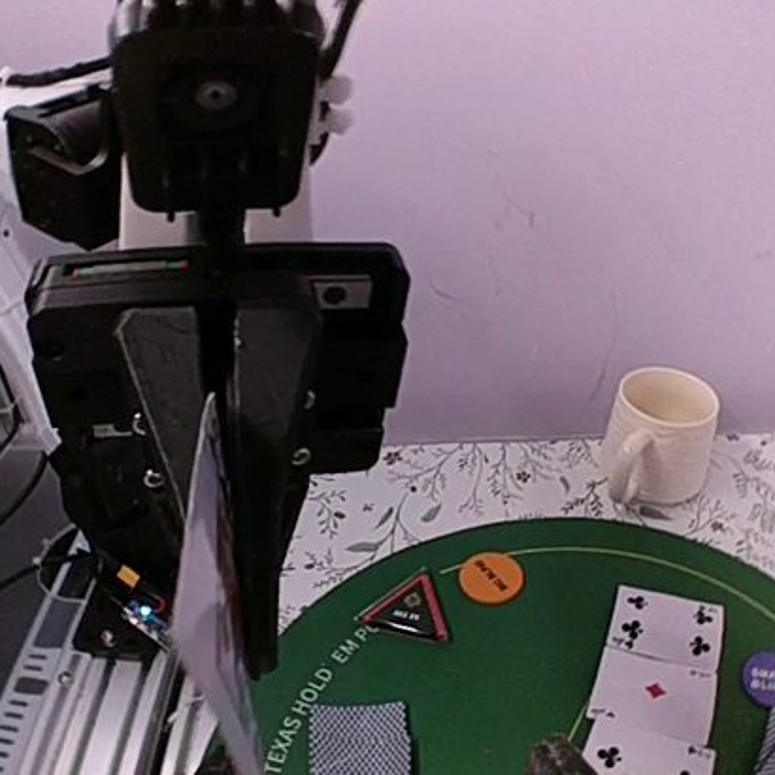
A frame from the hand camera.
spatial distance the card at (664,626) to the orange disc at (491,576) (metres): 0.136
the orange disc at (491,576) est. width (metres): 0.049
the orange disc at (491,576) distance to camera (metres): 0.474
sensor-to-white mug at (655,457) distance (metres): 0.501
